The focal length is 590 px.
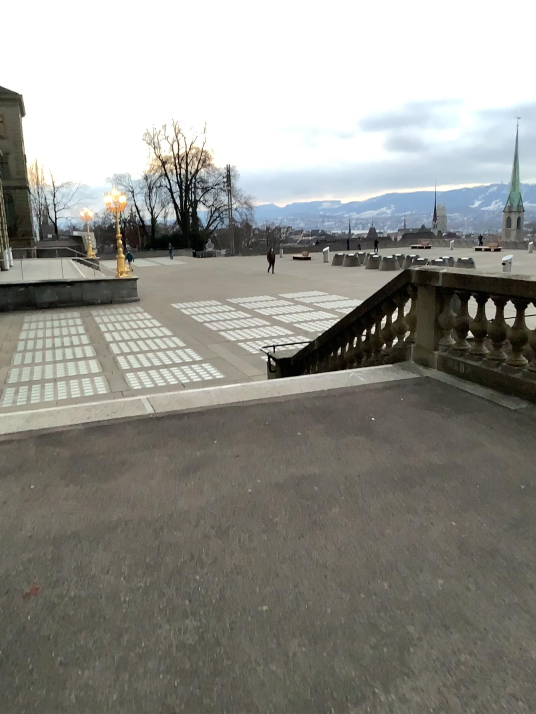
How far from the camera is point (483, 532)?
3.06 metres

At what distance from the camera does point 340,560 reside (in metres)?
2.84

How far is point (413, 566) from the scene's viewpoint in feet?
9.10

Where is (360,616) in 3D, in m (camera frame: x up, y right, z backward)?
(-1.09, 0.38, -2.42)

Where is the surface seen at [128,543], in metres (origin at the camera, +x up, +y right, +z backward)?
(-1.01, -0.72, -3.07)

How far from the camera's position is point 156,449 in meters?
4.41

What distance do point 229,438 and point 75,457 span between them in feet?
3.75

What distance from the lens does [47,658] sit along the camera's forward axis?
2.24 metres

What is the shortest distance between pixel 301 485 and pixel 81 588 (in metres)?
1.49

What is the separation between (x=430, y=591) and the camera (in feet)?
8.46

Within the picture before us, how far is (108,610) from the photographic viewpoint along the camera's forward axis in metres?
2.52

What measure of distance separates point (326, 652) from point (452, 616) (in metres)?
0.56

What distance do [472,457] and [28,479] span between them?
2980 mm

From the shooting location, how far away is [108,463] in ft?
13.6

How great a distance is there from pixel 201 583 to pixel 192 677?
23.4 inches

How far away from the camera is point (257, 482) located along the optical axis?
12.4ft

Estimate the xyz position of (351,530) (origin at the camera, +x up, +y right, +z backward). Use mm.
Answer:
(-956, 449, -3131)
